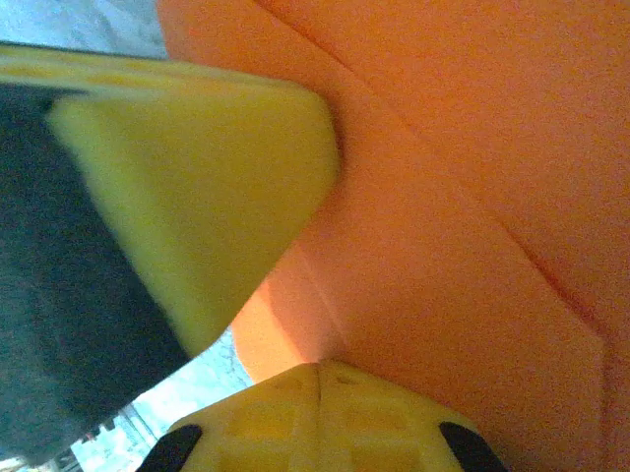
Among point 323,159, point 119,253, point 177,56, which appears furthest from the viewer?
point 177,56

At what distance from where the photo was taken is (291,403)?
0.07 metres

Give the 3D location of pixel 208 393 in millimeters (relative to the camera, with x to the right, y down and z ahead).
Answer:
(-43, 63, 154)

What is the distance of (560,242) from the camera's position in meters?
0.05

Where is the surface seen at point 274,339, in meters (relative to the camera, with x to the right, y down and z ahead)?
(-0.011, 0.028, 0.105)

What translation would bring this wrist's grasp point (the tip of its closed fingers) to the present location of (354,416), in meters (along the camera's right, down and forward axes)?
(0.006, -0.002, -0.022)

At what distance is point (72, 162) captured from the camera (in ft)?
0.12

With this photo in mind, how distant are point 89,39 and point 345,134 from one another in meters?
0.11

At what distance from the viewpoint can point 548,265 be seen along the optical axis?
50mm

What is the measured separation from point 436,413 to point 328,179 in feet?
0.15

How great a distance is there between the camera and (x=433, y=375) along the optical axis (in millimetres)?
70

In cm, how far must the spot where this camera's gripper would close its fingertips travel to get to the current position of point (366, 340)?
2.2

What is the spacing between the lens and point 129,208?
0.133 feet

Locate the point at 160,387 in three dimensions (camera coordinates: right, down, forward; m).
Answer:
(-0.081, 0.079, 0.199)

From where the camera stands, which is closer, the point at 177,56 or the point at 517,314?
the point at 517,314

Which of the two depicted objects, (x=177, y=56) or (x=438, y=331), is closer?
(x=438, y=331)

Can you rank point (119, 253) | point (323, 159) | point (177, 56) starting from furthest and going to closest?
point (177, 56), point (323, 159), point (119, 253)

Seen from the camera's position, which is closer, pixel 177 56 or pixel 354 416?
pixel 354 416

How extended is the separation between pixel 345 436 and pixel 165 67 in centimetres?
6.5

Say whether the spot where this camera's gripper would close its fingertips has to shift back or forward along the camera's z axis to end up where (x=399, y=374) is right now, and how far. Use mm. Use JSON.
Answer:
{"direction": "back", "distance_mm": 17}

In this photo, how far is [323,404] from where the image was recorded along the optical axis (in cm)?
7.0

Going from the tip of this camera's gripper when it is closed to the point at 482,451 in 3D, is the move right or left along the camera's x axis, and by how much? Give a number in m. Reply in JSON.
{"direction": "right", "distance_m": 0.023}

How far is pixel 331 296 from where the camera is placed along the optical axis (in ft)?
0.27

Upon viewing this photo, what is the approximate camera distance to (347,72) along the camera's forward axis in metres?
0.06
